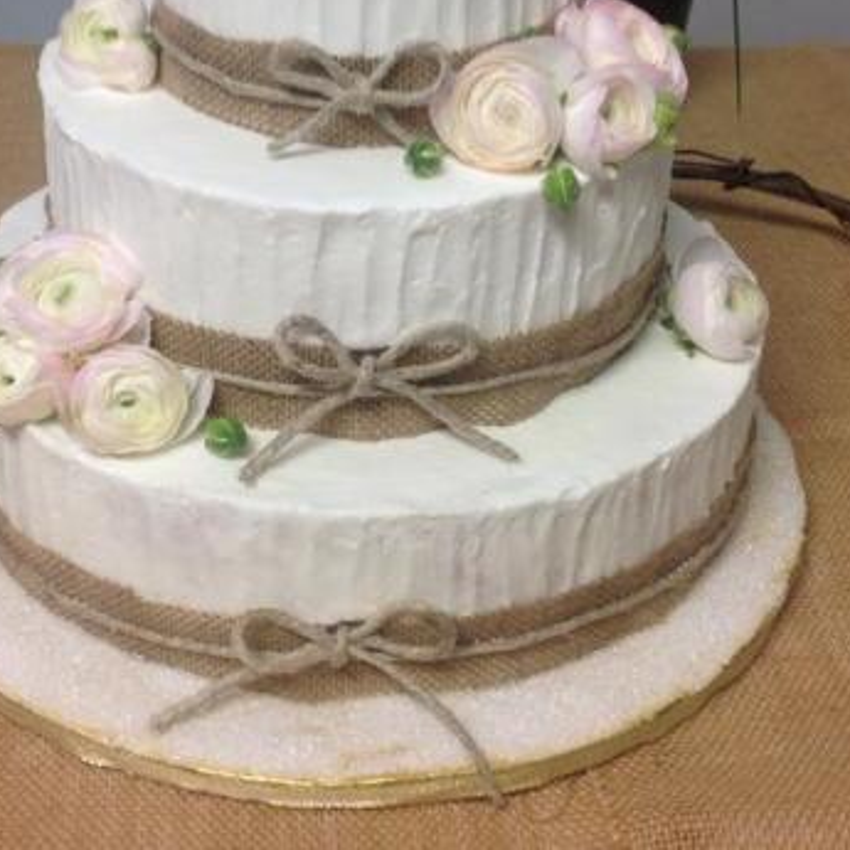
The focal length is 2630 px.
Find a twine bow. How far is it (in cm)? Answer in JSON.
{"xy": [336, 651], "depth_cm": 94.2}
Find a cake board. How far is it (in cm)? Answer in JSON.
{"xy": [343, 728], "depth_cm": 95.1}
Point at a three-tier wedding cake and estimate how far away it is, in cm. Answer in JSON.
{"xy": [353, 301], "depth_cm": 93.3}
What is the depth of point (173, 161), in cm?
94.1
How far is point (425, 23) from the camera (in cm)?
93.5
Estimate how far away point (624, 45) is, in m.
0.96
